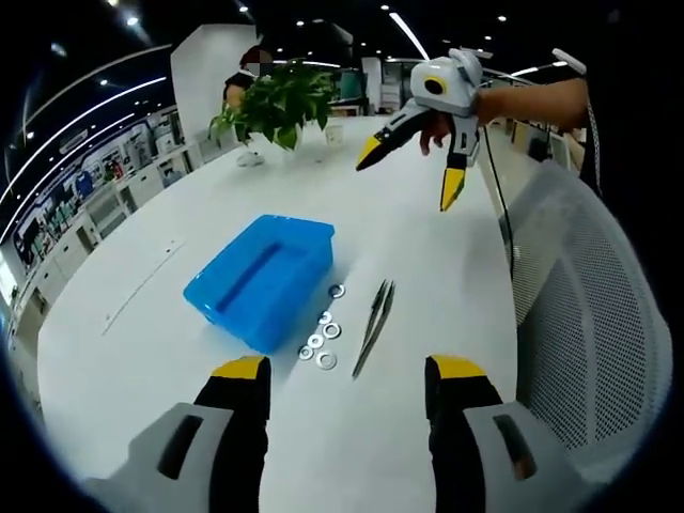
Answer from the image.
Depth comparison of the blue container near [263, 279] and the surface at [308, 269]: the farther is the blue container near [263, 279].
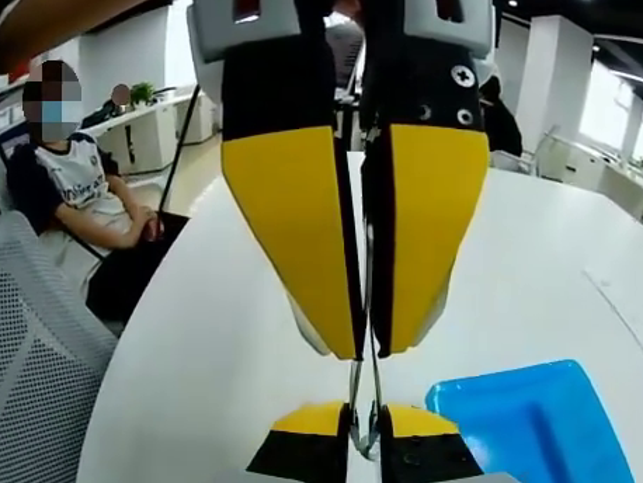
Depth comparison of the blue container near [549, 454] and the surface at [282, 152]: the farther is the blue container near [549, 454].
